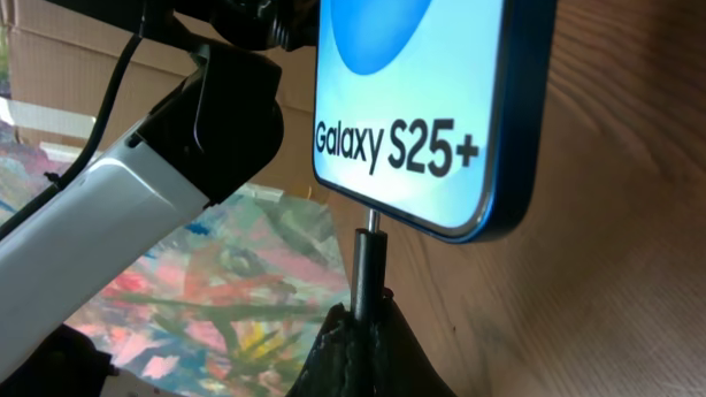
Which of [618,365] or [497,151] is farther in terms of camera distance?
[618,365]

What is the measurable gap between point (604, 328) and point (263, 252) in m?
0.83

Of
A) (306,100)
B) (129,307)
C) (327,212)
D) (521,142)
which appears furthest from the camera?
(129,307)

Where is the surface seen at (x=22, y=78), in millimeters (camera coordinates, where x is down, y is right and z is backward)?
(-204, -562, -628)

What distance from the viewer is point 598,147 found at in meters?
0.31

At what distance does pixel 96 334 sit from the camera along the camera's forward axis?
1071mm

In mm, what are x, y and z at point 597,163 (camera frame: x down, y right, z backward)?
(-29, 203, -307)

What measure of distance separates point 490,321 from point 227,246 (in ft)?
2.41

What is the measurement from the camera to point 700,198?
0.24 meters

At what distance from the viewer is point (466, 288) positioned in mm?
420

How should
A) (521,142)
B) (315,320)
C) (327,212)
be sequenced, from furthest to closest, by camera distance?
(315,320), (327,212), (521,142)

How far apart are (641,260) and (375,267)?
27.1 cm

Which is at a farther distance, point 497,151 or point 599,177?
point 599,177

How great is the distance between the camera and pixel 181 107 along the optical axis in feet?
0.60

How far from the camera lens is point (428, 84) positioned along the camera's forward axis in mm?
61

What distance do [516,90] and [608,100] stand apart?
1.084ft

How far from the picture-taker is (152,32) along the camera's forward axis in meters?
0.18

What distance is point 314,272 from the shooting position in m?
1.07

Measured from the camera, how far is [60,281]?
203mm

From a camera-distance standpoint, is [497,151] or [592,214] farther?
[592,214]

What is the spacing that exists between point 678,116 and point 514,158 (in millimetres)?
301

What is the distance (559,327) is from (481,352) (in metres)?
0.10

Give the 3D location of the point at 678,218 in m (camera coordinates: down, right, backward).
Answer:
(0.013, 0.220, -0.249)
